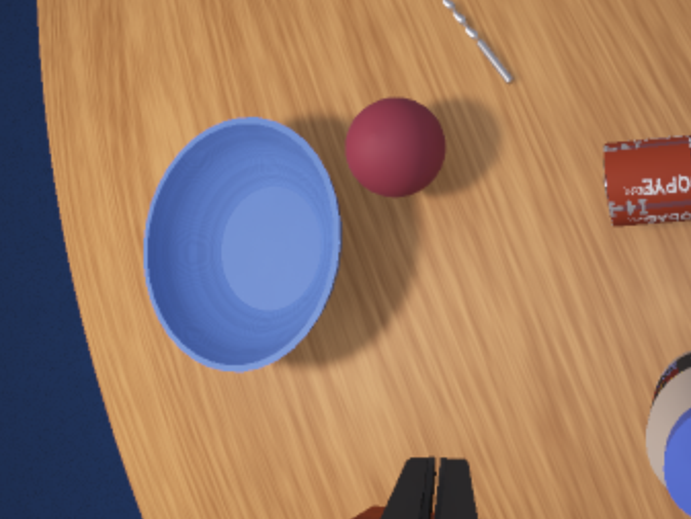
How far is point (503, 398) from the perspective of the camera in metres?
0.267

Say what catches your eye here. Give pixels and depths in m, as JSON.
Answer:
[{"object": "battery", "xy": [687, 177], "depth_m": 0.207}, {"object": "bowl", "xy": [242, 245], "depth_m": 0.332}, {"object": "ball", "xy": [394, 146], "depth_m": 0.254}]

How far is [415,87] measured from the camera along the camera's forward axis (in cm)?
29.7

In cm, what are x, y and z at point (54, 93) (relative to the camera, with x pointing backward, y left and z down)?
(-43.4, 21.4, -11.7)

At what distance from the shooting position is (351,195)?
1.012 ft

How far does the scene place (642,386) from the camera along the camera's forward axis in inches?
9.41

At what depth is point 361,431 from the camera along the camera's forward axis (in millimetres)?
298

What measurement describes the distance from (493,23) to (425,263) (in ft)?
0.374

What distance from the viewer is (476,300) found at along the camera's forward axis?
27.5 cm

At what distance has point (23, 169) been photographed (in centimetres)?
188.8

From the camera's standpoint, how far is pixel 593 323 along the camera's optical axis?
0.251m

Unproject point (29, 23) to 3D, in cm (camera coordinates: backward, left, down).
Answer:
(-197.0, 110.3, -77.9)
